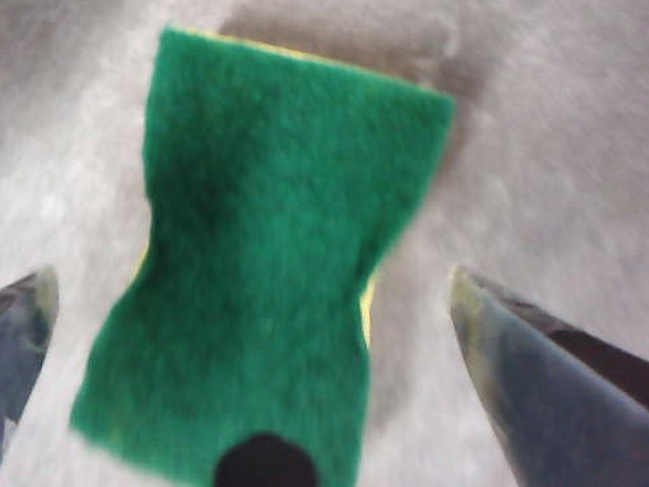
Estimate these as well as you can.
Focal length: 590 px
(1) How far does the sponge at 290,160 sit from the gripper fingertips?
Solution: Roughly 3.0 centimetres
